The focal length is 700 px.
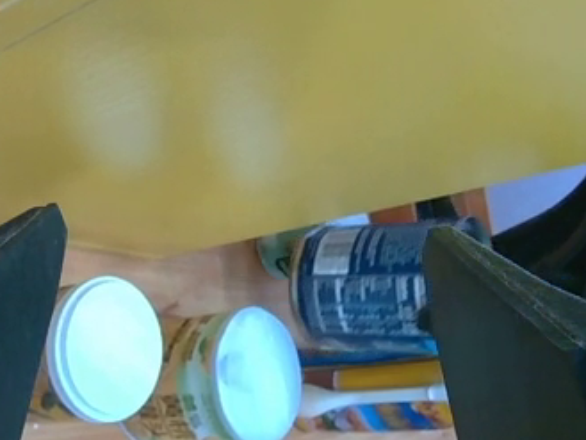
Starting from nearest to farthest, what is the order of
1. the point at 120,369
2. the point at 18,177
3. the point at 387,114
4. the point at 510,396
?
1. the point at 510,396
2. the point at 387,114
3. the point at 18,177
4. the point at 120,369

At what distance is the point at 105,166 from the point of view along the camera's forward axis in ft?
0.887

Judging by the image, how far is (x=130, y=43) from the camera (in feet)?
0.579

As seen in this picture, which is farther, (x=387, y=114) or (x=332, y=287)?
(x=332, y=287)

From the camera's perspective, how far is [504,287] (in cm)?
10.8

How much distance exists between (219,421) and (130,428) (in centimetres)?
7.0

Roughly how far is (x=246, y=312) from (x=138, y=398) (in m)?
0.088

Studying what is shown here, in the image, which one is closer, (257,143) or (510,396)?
(510,396)

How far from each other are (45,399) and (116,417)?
3.3 centimetres

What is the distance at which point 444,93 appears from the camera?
0.741 feet

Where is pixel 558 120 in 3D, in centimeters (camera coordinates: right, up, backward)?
(9.7, 3.7, -25.8)

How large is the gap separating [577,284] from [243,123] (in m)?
0.213

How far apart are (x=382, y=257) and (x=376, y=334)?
0.047 m

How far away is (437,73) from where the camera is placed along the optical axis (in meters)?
0.210

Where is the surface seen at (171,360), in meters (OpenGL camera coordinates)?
(-0.068, -0.077, -0.392)

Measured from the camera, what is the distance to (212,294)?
514 millimetres

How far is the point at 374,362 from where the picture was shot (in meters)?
0.519

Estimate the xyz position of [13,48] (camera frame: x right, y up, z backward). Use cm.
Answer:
(-7.3, 4.5, -17.4)

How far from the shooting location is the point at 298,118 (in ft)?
0.780

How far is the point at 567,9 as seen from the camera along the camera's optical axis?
0.581 ft

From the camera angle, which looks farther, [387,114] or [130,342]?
[130,342]

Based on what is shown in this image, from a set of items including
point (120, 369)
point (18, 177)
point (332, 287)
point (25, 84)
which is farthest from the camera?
point (332, 287)

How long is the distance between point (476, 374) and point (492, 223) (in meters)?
0.878
